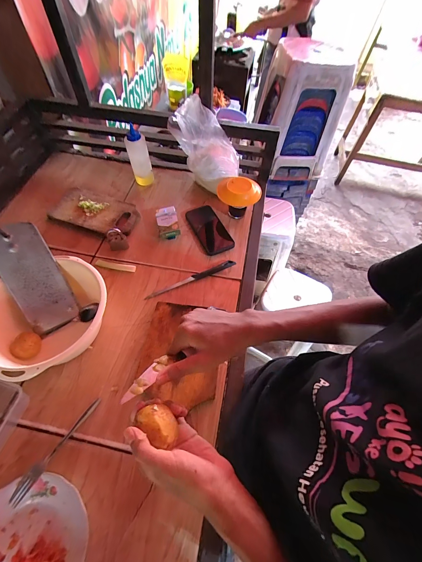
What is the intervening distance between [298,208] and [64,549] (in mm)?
1612

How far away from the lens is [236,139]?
0.784 metres

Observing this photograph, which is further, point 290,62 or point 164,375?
point 290,62

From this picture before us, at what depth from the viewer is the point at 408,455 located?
153 millimetres

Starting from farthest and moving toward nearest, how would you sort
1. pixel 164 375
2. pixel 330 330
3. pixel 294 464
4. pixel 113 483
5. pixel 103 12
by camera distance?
pixel 103 12 > pixel 113 483 > pixel 330 330 > pixel 164 375 > pixel 294 464

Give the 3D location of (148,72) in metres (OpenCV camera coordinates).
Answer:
(-0.382, -1.276, 1.576)

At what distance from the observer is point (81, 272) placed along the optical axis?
22.63 inches

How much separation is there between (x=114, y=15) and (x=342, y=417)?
5.143 feet

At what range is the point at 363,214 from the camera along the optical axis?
7.393 feet

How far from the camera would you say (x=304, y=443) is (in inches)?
10.09

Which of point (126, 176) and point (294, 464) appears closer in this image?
point (294, 464)

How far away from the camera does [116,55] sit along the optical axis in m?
1.157

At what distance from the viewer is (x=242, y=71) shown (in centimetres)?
197.2

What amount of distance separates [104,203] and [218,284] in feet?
1.434

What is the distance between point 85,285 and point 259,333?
0.440 metres

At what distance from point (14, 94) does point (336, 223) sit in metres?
2.178

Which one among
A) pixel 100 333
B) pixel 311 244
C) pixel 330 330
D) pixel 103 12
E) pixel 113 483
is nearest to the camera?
pixel 330 330

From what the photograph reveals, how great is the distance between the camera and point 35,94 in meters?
1.009

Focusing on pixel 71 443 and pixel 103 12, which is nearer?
pixel 71 443

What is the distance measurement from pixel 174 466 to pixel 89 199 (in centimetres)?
76.0

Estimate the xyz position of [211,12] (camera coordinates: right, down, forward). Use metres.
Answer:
(0.001, -0.562, 0.539)

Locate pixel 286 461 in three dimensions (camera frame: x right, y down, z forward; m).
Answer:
(0.075, 0.178, 0.255)

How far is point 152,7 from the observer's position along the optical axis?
1.382 meters
